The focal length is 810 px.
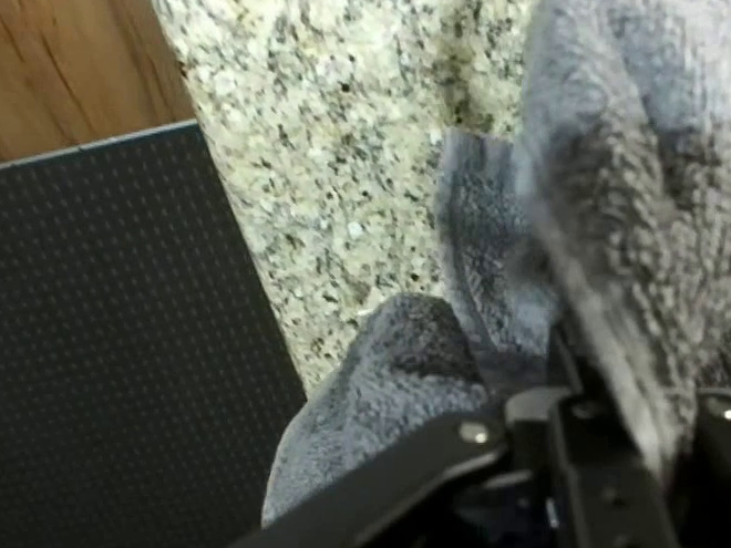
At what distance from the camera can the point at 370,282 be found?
0.50 meters

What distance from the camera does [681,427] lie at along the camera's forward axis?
121 millimetres

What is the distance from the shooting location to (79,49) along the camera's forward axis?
1311 mm

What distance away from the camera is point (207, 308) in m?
1.52

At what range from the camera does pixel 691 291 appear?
12.5 cm

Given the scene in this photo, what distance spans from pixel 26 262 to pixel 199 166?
365 millimetres

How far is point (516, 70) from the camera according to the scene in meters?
0.43

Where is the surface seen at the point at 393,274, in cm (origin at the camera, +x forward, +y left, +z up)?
(49.5, -1.8, 0.0)

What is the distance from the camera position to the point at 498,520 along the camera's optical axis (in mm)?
119

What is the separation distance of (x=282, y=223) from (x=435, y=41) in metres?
0.14

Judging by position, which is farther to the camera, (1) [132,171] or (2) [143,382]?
(2) [143,382]

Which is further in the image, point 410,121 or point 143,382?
point 143,382

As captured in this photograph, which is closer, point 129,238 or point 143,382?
point 129,238

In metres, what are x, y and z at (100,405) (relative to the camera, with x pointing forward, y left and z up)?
(1.630, 0.503, -0.255)

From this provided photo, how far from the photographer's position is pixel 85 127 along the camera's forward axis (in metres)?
1.37

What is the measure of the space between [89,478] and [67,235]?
549 mm

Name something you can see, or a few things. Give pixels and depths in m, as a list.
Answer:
- granite counter (328, 70): 0.440 m
